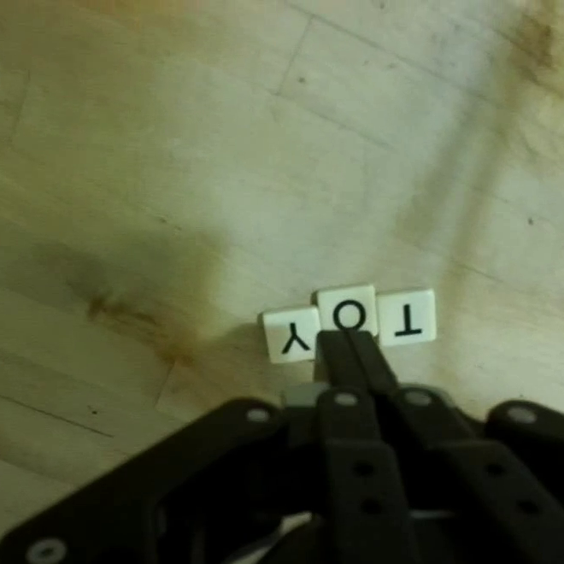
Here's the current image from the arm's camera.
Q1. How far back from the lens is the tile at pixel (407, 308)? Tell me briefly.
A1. Roughly 20.9 cm.

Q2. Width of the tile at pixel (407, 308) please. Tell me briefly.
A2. 1.9 cm wide.

